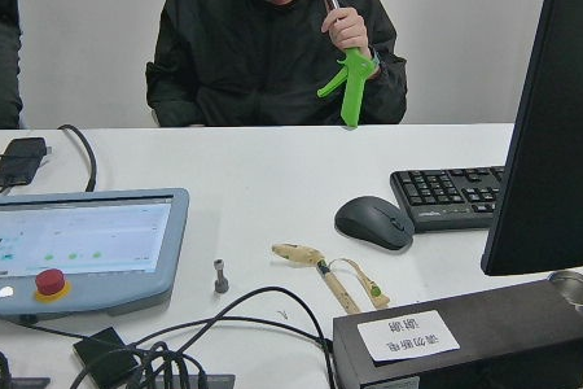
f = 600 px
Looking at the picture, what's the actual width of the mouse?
About 6.0cm.
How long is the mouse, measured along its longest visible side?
About 9.9cm.
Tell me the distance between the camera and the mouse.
About 77.1cm.
